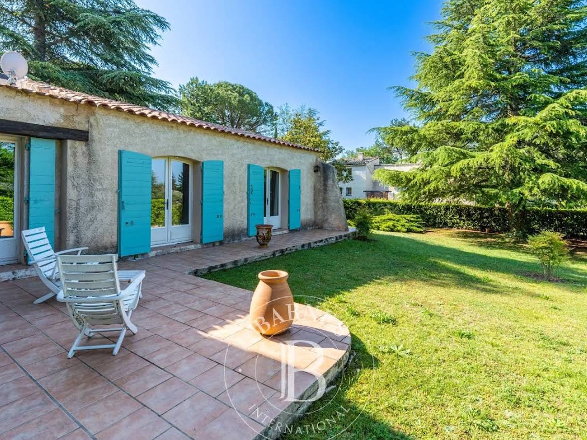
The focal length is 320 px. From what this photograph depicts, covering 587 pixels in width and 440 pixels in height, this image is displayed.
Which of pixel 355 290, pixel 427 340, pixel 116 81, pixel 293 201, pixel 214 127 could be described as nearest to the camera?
pixel 427 340

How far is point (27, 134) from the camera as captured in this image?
5.65 metres

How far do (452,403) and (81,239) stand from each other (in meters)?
6.67

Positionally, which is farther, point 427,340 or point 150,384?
point 427,340

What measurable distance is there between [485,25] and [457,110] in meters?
3.23

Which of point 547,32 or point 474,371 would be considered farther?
point 547,32

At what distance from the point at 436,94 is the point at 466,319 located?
483 inches

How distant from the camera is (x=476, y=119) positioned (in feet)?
46.1

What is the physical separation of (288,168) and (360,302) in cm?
726

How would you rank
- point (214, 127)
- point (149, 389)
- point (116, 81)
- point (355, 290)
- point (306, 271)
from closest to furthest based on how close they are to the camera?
point (149, 389) → point (355, 290) → point (306, 271) → point (214, 127) → point (116, 81)

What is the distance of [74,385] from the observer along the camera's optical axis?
8.66 ft

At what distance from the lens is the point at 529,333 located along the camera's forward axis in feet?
14.2

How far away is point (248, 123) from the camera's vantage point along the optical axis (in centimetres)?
2792

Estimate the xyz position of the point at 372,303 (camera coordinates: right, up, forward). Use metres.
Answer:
(1.29, -1.36, 5.21)

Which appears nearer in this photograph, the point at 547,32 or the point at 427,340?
the point at 427,340

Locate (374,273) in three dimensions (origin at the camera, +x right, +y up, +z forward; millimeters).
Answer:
(1844, -1214, 7306)

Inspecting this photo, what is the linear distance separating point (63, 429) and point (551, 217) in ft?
60.4

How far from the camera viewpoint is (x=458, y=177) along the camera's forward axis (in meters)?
13.4

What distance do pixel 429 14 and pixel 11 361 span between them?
748 inches

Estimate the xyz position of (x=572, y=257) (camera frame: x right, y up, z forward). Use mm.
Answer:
(9842, -1329, 11192)

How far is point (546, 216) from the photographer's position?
1474 centimetres

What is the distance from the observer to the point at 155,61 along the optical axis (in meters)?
17.6

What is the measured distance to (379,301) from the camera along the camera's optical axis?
532 cm
